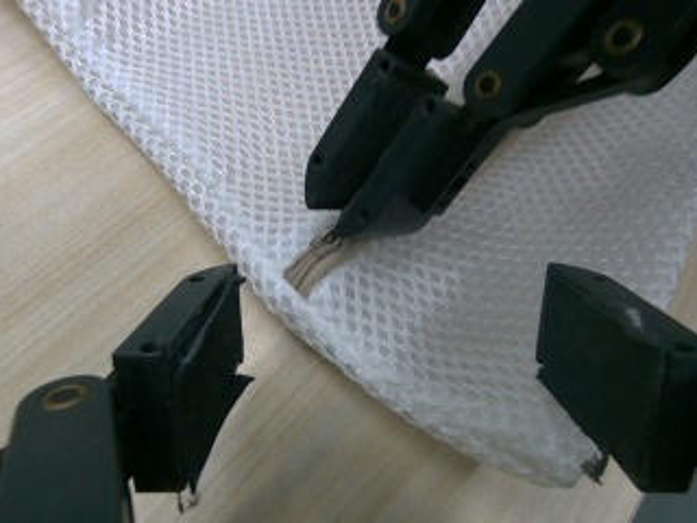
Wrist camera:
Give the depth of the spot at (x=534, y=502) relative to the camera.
0.111 metres
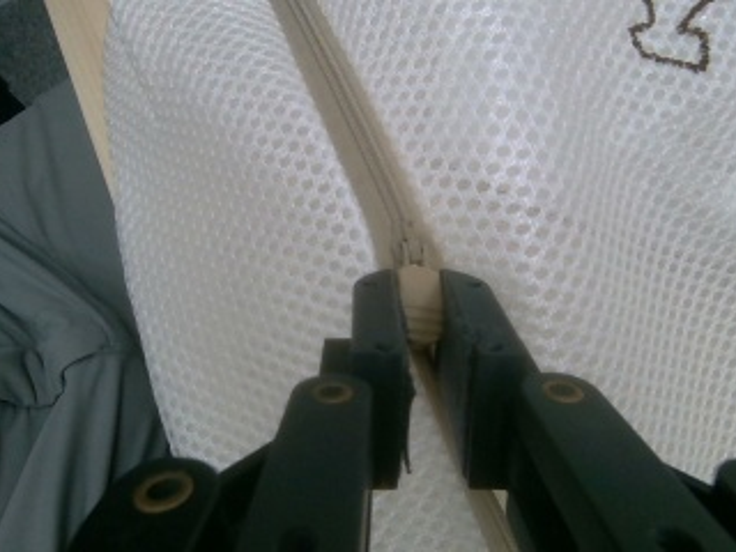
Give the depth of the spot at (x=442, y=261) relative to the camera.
0.103 metres
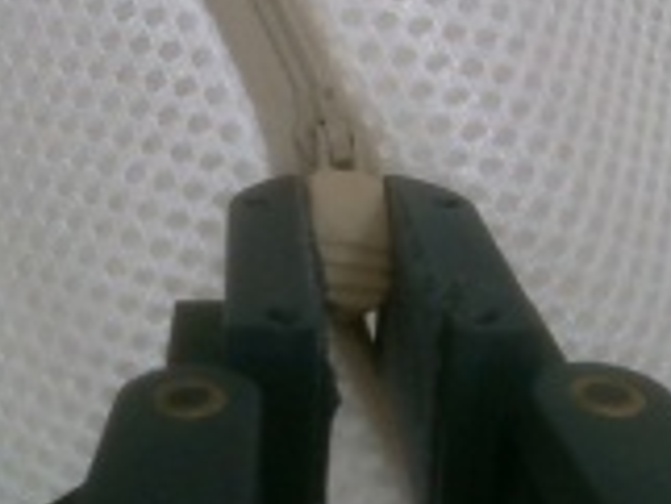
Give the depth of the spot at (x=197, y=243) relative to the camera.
0.103 metres
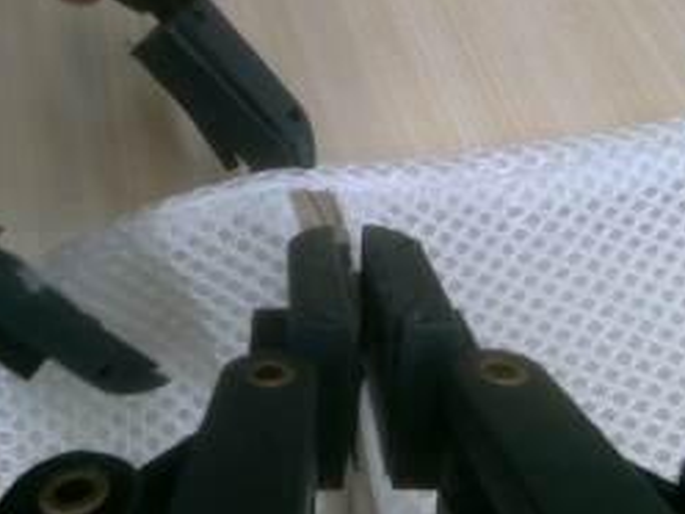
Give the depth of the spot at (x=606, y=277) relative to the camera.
0.139 metres
